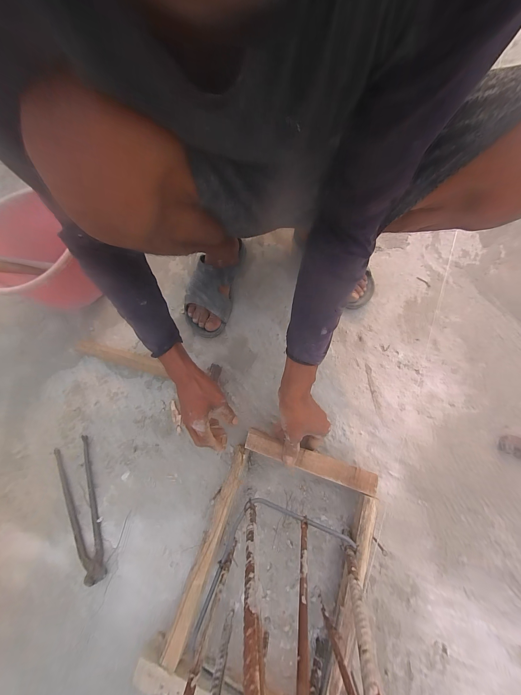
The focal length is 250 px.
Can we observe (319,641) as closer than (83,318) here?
Yes

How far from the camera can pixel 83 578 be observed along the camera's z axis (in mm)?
431

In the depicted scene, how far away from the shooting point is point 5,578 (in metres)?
0.43

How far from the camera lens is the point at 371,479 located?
1.400ft

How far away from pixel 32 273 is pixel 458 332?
3.120 ft

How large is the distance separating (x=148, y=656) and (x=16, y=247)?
77.2cm

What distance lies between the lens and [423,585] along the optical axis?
1.397 feet

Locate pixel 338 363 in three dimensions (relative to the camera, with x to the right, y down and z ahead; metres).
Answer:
(0.175, 0.037, 0.565)

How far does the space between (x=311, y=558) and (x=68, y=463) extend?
49.1cm

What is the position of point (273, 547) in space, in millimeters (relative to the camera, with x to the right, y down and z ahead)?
(23, 357, 451)

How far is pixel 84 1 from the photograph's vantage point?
0.22 metres

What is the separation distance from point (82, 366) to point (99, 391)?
86 millimetres

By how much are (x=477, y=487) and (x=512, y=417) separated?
16.3 cm

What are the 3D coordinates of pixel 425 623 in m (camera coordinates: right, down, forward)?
(0.267, 0.447, 0.410)

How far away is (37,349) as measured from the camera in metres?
0.60

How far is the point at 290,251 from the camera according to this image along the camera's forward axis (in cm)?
67.1

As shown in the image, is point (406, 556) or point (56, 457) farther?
point (56, 457)

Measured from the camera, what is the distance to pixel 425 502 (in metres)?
0.46

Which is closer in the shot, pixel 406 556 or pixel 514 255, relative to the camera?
pixel 406 556

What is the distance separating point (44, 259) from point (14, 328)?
0.628ft

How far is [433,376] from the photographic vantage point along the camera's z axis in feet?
1.75
